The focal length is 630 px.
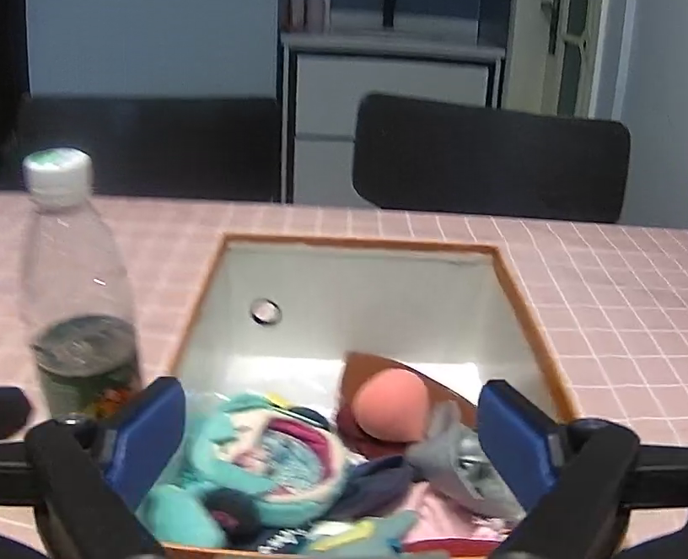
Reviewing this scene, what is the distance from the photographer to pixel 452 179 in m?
0.879

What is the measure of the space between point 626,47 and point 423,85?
39.45 inches

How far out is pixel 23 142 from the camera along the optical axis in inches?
33.03

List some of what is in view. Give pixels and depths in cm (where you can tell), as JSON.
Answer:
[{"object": "teal plush", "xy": [251, 464], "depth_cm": 36.0}, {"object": "orange-rimmed box", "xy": [529, 320], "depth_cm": 38.4}, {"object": "water bottle", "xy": [78, 287]}]

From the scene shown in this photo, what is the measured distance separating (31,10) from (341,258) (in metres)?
1.986

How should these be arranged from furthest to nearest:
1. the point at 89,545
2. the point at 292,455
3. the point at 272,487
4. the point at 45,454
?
the point at 292,455, the point at 272,487, the point at 45,454, the point at 89,545

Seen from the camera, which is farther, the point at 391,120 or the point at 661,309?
the point at 391,120

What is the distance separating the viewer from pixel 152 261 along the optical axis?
66.6cm

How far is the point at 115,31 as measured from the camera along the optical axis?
1914 millimetres

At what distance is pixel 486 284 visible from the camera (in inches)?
19.09

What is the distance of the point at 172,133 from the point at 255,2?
124.1cm

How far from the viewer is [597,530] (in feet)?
0.235

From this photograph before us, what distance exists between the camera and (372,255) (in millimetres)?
480

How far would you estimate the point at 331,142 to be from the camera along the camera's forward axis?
2.182 m

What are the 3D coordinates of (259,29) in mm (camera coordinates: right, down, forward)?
(-273, -806, 1919)

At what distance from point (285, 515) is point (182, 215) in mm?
521

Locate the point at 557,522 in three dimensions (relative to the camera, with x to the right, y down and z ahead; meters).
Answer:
(0.027, 0.031, 0.074)

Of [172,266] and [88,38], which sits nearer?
[172,266]
